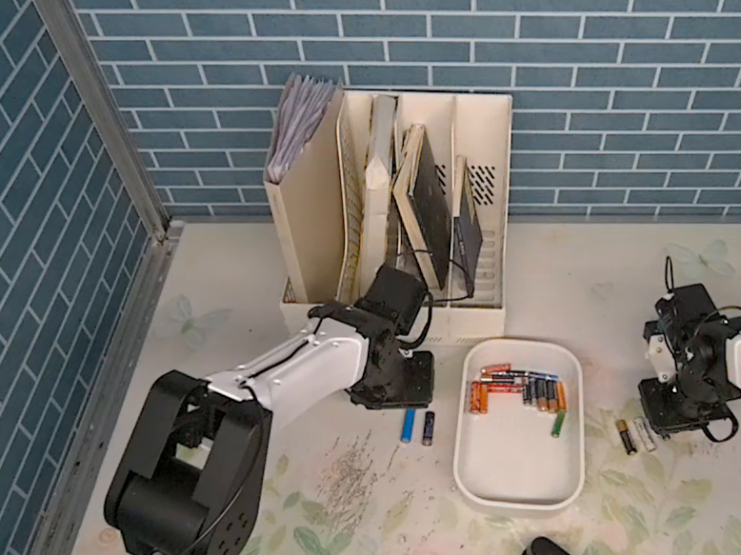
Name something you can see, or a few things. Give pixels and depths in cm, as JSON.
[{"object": "dark small notebook", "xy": [470, 232], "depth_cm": 116.9}, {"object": "purple paper stack folder", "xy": [305, 104], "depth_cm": 95.8}, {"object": "white plastic storage tray", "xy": [524, 465], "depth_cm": 94.6}, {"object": "beige file organizer rack", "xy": [415, 186], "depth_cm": 97.4}, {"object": "black framed tablet board", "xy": [420, 173], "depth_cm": 99.5}]
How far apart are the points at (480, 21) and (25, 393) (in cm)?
78.0
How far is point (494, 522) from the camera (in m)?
0.894
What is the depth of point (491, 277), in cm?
115.8
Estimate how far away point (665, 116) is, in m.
1.108
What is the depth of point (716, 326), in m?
0.729
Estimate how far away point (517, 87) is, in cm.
106.6
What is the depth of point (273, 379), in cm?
56.5
